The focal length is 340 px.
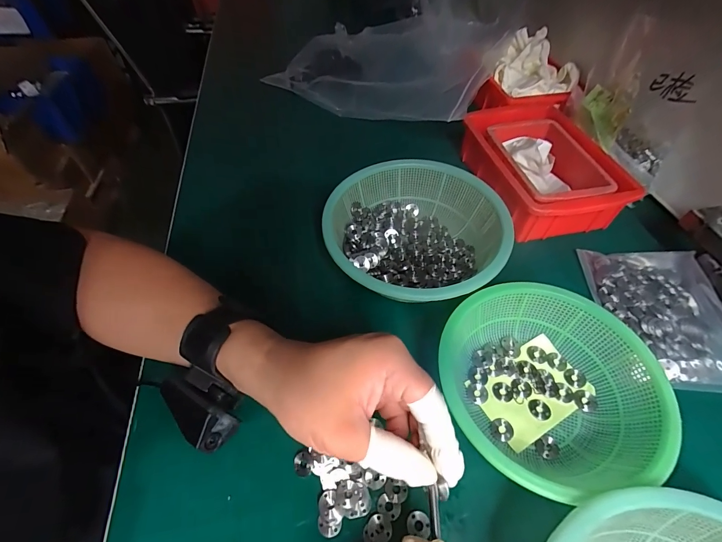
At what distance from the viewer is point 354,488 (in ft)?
0.821

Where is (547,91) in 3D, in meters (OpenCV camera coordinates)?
(0.281, -0.271, 0.509)

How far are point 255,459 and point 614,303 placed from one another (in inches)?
14.46

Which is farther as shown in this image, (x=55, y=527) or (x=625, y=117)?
(x=625, y=117)

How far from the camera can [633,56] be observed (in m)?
0.398

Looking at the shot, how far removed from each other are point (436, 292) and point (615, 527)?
0.634ft

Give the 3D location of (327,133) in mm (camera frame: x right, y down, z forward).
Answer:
(-66, -269, 659)

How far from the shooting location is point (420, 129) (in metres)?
0.533

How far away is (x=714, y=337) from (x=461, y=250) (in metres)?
0.243

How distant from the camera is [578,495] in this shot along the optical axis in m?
0.207

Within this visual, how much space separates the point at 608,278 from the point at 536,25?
43.2 cm

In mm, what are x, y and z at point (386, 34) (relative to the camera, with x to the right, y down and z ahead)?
(47, -447, 639)

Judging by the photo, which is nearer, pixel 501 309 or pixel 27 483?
pixel 27 483

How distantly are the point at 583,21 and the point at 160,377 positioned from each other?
72.6 centimetres

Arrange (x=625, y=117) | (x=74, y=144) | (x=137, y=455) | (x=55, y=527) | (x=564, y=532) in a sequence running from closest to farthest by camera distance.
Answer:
(x=564, y=532) → (x=55, y=527) → (x=137, y=455) → (x=625, y=117) → (x=74, y=144)

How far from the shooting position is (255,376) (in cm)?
21.3

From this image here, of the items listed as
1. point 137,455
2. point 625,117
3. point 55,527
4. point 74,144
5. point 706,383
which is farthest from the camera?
point 74,144

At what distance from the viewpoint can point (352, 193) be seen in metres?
0.390

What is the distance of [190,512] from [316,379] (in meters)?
0.155

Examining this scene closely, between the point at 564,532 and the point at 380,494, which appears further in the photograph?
the point at 380,494

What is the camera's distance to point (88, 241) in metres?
0.292

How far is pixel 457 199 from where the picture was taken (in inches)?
15.95

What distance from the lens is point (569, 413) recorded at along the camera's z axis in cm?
28.4
